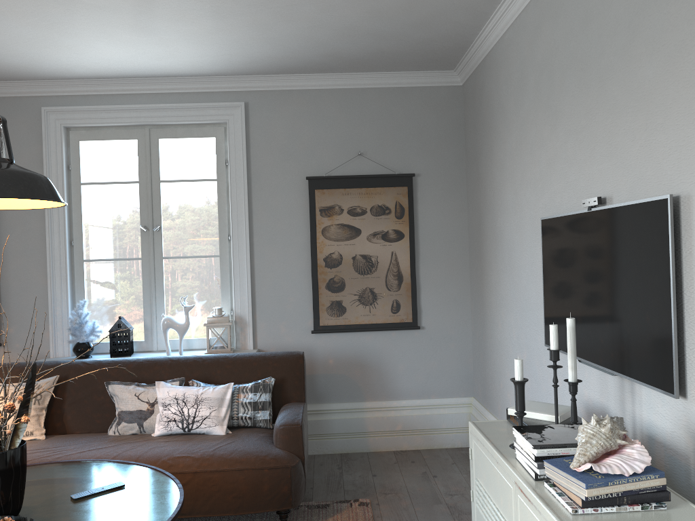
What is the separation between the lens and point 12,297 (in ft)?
14.1

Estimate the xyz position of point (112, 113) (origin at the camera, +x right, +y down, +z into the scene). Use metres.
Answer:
(-1.69, -1.02, 4.31)

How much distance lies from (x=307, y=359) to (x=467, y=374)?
118 cm

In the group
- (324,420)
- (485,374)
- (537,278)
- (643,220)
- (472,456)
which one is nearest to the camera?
(643,220)

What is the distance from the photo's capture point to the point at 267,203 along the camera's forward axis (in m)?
4.37

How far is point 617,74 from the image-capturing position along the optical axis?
84.2 inches

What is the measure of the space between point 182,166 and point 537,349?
2.79m

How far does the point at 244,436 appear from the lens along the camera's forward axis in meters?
3.35

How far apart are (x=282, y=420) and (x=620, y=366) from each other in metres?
1.84

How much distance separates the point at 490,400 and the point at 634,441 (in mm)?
2426

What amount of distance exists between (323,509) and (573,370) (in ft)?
6.29

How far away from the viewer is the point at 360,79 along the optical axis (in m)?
4.36

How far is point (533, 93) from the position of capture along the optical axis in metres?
2.99

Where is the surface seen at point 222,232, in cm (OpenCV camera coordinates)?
(-92, -18, 440)

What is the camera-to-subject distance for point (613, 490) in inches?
58.9

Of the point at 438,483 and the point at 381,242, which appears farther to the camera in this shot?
the point at 381,242

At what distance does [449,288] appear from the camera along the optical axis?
14.5 feet

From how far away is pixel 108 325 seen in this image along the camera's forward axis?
437 cm

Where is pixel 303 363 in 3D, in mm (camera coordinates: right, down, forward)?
(-276, 678, 3801)

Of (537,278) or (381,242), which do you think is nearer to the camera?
(537,278)

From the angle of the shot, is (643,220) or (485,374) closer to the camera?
(643,220)

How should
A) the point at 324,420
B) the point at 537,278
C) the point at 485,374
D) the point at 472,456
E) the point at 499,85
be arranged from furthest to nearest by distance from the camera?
the point at 324,420 → the point at 485,374 → the point at 499,85 → the point at 537,278 → the point at 472,456

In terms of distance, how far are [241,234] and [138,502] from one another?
228 centimetres
